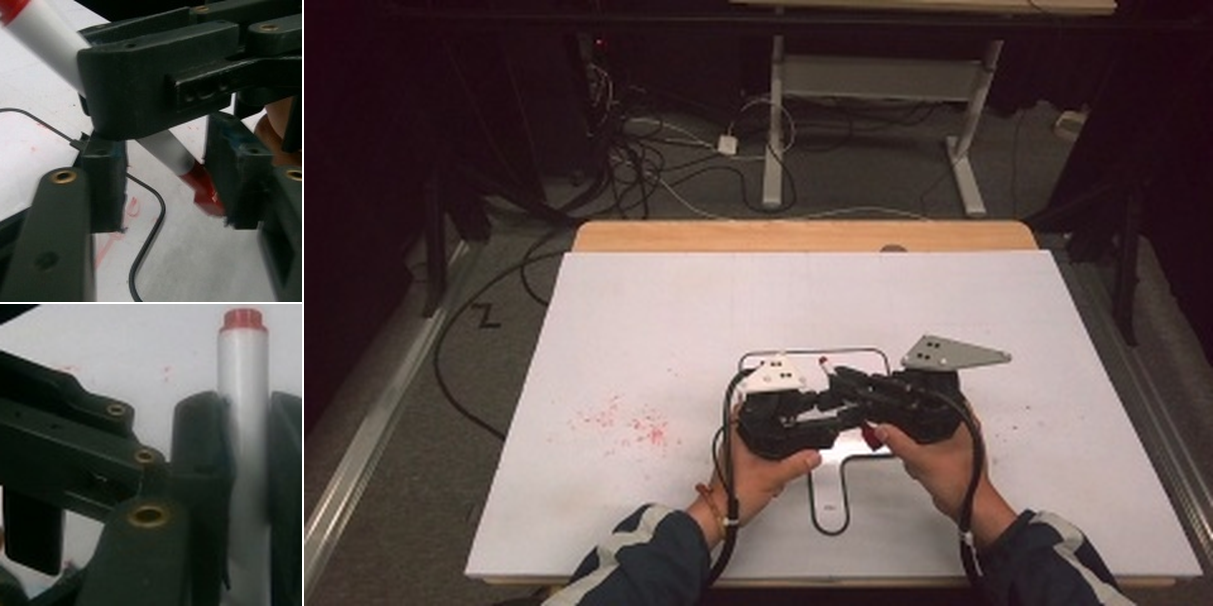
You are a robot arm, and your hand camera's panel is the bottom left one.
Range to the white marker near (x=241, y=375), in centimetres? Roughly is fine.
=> Around 10 cm.
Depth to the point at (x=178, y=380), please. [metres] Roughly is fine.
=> 0.34 m from the camera.
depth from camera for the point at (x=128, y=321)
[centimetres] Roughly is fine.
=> Roughly 41 cm from the viewpoint.
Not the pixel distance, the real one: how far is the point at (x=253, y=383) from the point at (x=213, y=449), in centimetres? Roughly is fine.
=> The distance is about 2 cm.
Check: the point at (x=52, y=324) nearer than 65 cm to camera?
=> Yes.
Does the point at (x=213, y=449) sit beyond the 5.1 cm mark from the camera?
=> Yes.
